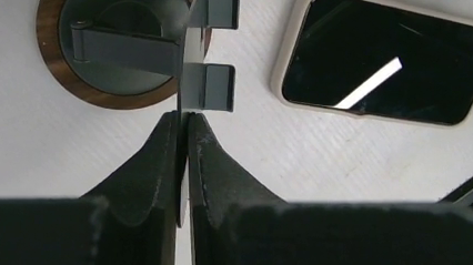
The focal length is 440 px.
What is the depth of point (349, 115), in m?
0.28
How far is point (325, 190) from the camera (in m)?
0.31
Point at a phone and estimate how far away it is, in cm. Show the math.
Pixel: (359, 55)
Edge pixels: (373, 116), (400, 3)
Size in pixels = √((400 − 373)² + (116 − 3)²) = 116 px
Real size ≈ 7.3 cm
Distance = focal length × real size ÷ size in pixels = 440 × 7.3 ÷ 116 = 27.7 cm
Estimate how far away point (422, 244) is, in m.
0.03
